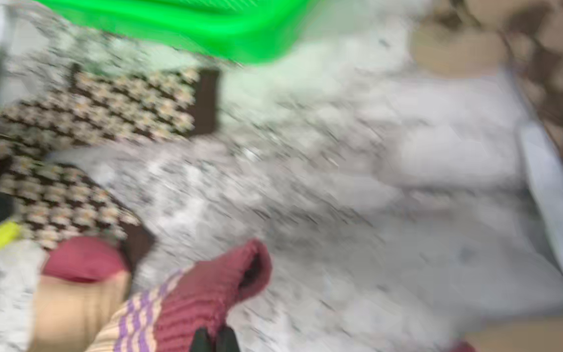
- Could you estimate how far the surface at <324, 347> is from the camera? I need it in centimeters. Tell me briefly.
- About 24.9 centimetres from the camera.
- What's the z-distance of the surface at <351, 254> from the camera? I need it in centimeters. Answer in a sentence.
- It's roughly 26.5 centimetres from the lens.
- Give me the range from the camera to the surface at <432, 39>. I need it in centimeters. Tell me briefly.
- Close to 29.5 centimetres.
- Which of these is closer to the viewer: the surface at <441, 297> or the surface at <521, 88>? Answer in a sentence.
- The nearer one is the surface at <441, 297>.
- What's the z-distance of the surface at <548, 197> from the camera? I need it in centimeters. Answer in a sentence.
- The surface at <548, 197> sits about 25.6 centimetres away.
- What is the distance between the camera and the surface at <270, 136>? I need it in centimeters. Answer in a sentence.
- It's about 30.1 centimetres away.
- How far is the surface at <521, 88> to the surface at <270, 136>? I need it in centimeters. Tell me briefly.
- roughly 19.1 centimetres
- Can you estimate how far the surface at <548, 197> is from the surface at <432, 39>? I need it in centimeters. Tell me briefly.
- 13.1 centimetres
